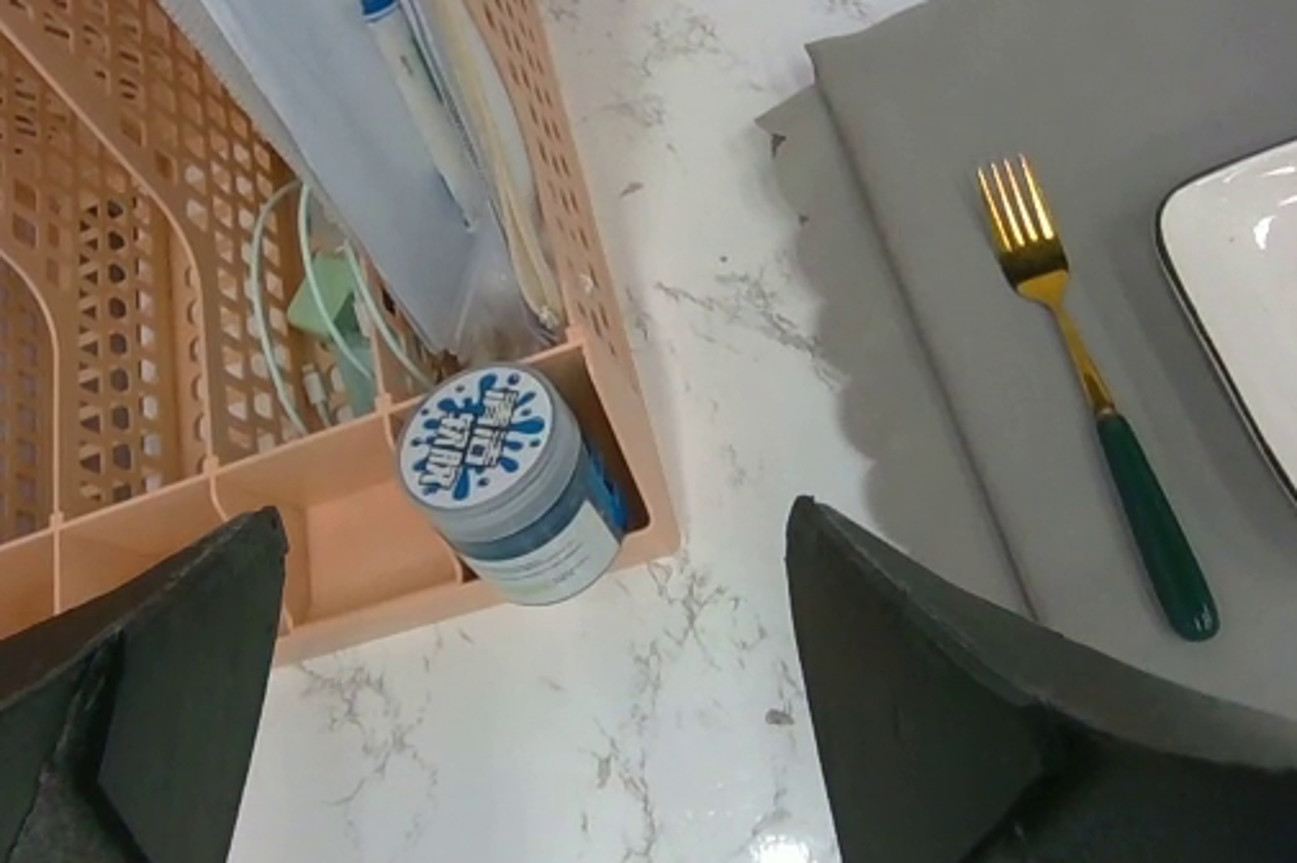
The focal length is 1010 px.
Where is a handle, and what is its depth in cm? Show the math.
Pixel: (1164, 550)
Edge pixels: (1105, 412), (1202, 639)
Apparent size = √((1202 − 1105)² + (639 − 412)²) = 247 px
True size ≈ 8.4 cm
Distance from the camera = focal length × true size ÷ apparent size = 1010 × 8.4 ÷ 247 = 34.3 cm
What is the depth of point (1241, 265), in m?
0.354
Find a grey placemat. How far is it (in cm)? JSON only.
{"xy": [1149, 55], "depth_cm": 40.8}
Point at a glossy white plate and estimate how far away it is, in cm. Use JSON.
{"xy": [1257, 235], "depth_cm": 35.6}
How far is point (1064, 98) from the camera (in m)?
0.414
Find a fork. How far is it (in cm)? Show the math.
Pixel: (1028, 247)
Edge pixels: (993, 162), (1194, 641)
Apparent size = √((1194 − 993)² + (641 − 162)²) = 519 px
True size ≈ 19.8 cm
Distance from the camera = focal length × true size ÷ apparent size = 1010 × 19.8 ÷ 519 = 38.5 cm
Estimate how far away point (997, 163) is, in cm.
41.5
